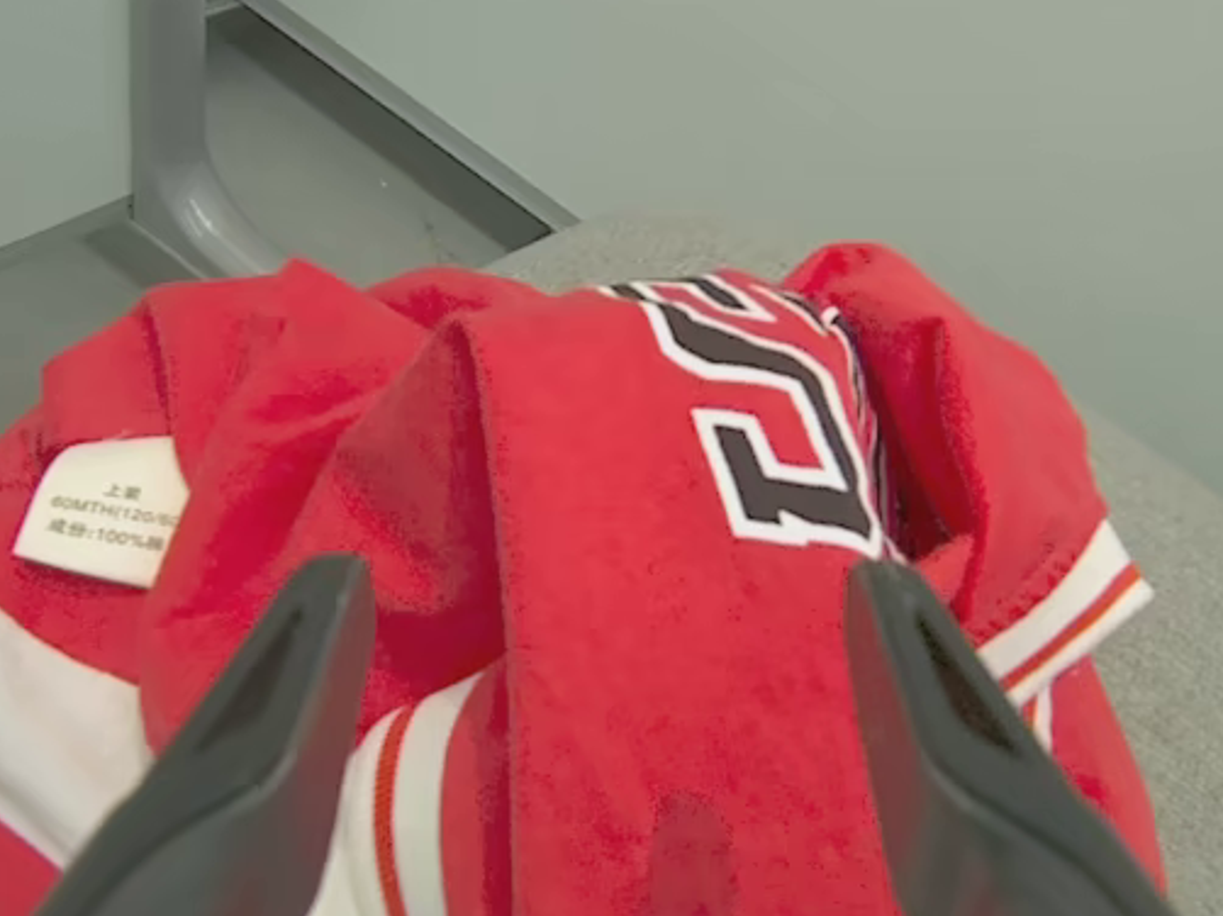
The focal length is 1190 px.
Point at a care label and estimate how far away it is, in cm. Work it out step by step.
Pixel: (110, 493)
Opposite edges: (80, 570), (132, 439)
Size in pixels = √((132 − 80)² + (570 − 439)²) = 141 px
Real size ≈ 2.4 cm
Depth = focal length × real size / size in pixels = 1190 × 2.4 / 141 = 20.3 cm
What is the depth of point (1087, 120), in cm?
58.4
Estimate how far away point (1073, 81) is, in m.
0.578
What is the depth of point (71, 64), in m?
0.597
